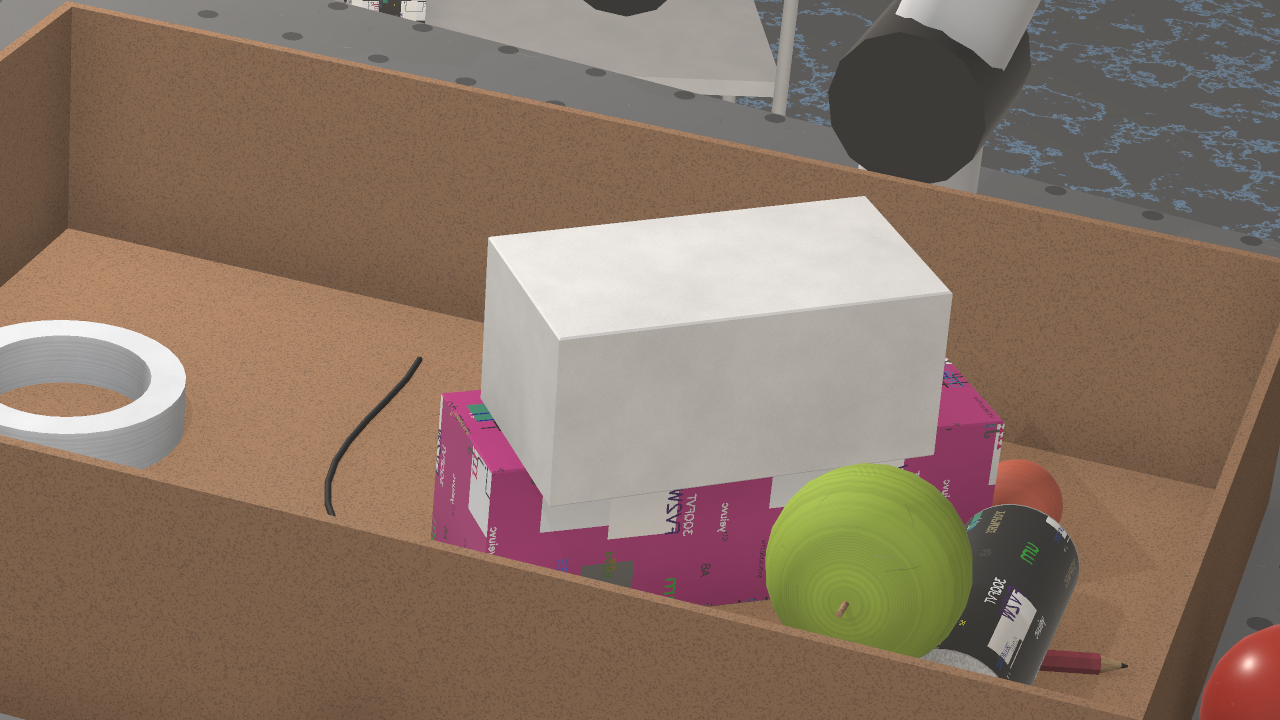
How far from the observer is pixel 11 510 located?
1.390 meters

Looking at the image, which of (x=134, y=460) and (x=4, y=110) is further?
(x=4, y=110)

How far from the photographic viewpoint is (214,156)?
69.48 inches

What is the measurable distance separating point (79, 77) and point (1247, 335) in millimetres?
568

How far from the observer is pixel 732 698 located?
1.326 m

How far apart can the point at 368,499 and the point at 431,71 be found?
1.575 ft

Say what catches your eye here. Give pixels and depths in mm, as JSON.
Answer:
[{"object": "box", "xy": [712, 348], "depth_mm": 1447}]

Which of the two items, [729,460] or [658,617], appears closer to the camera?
[658,617]

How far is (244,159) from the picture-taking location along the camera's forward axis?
69.31 inches

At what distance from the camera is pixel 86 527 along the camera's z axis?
4.537 ft

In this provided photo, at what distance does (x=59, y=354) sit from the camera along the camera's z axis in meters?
1.661

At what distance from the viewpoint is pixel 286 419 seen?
5.434ft

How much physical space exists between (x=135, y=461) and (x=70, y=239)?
0.230m

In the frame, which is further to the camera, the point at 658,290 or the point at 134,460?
the point at 134,460

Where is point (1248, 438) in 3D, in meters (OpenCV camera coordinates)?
(0.242, 0.031, 1.470)

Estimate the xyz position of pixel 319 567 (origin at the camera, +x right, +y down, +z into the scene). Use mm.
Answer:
(-118, 76, 1358)

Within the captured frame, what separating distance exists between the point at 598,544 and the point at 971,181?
34.9 cm

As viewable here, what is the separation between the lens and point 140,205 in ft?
5.871
